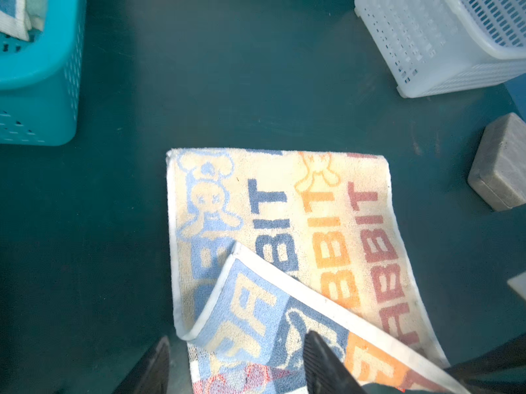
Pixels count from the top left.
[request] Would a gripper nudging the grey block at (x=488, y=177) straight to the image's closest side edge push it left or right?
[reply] Right
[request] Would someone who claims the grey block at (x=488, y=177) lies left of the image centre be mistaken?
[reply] Yes
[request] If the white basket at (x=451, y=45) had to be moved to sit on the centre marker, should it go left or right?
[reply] Left
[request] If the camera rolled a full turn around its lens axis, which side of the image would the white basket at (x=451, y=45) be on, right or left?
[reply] Right
